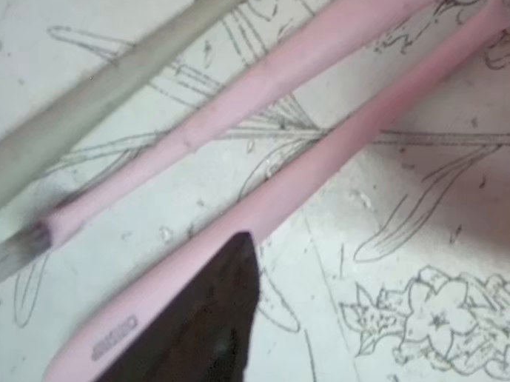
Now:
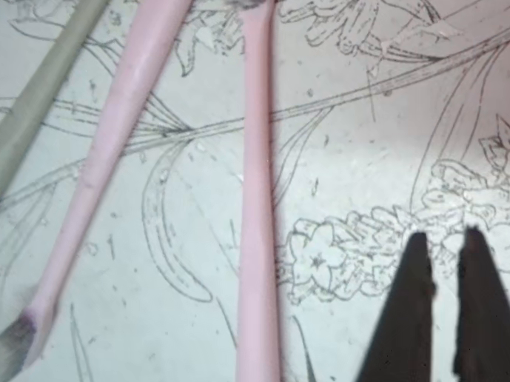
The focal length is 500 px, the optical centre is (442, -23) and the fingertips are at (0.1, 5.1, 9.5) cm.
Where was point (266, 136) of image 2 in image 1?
[411, 160]
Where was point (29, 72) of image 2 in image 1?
[145, 19]
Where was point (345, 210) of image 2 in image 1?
[487, 270]
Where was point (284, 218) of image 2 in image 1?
[408, 261]
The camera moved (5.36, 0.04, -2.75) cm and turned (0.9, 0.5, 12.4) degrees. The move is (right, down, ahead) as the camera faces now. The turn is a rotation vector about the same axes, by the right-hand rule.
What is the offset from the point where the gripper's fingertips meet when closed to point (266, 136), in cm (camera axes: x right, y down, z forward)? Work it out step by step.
In image 1: (411, 160)
Lens distortion: small
Corrected for the turn = (411, 160) rotated by (-0.9, -0.5, -12.4) degrees = (448, 172)
Parallax in x = 448 - 266 = 182 px
Pixels from centre = 448 - 442 = 6 px
Depth = (focal length * move right - pixels from centre * move ahead) / parallax = (500 * 5.36 - 6 * (-2.75)) / 182 = (2680 - (-16.5)) / 182 = 2696.5 / 182 = 14.8 cm
Right of the camera ~ -5.2 cm
Down from the camera ~ 4.4 cm
Offset = (right, down, depth) - fingertips = (-5.2, 4.4, 14.8) - (0.1, 5.1, 9.5) = (-5.3, -0.7, 5.3) cm
Between the fingers? no
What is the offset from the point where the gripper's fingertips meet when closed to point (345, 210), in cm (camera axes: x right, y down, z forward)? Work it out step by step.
In image 1: (487, 270)
Lens distortion: small
Corrected for the turn = (487, 270) rotated by (-0.9, -0.5, -12.4) degrees = (546, 264)
Parallax in x = 546 - 345 = 201 px
Pixels from centre = 546 - 442 = 104 px
Depth = (focal length * move right - pixels from centre * move ahead) / parallax = (500 * 5.36 - 104 * (-2.75)) / 201 = (2680 - (-286)) / 201 = 2966 / 201 = 14.8 cm
Right of the camera ~ -2.9 cm
Down from the camera ~ 6.4 cm
Offset = (right, down, depth) - fingertips = (-2.9, 6.4, 14.8) - (0.1, 5.1, 9.5) = (-3.0, 1.3, 5.3) cm
Between the fingers? no
